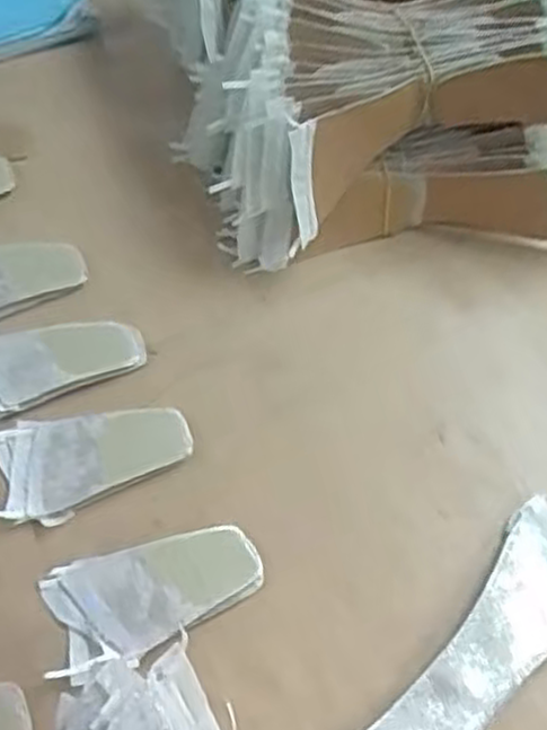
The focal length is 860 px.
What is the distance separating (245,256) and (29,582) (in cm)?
23.2

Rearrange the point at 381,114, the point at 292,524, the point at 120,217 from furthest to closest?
the point at 120,217 → the point at 381,114 → the point at 292,524

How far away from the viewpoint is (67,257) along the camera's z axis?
0.525m

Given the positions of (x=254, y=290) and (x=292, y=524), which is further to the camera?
(x=254, y=290)

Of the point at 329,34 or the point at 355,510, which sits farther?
the point at 329,34

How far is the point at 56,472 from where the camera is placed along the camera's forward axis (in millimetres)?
433

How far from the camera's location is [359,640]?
0.394 meters

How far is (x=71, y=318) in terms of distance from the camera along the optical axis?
0.500m

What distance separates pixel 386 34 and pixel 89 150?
20.2 centimetres

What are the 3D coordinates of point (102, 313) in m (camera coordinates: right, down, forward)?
(-0.099, -0.029, 0.505)

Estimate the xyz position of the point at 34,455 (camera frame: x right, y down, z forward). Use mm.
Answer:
(-123, 47, 442)

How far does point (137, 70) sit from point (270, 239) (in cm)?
18.0

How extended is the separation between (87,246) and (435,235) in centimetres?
21.5

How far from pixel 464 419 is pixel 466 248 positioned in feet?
0.417

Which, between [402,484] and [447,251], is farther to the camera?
[447,251]

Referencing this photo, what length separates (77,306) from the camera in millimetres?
507

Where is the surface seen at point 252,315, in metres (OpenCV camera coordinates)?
(-0.012, -0.028, 0.510)

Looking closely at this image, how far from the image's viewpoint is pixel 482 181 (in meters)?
0.526

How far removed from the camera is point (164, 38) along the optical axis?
0.598 metres

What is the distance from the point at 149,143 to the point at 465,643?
375 millimetres

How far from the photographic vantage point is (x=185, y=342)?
502mm

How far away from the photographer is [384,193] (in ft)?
1.745

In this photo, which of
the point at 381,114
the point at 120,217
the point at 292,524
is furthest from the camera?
the point at 120,217
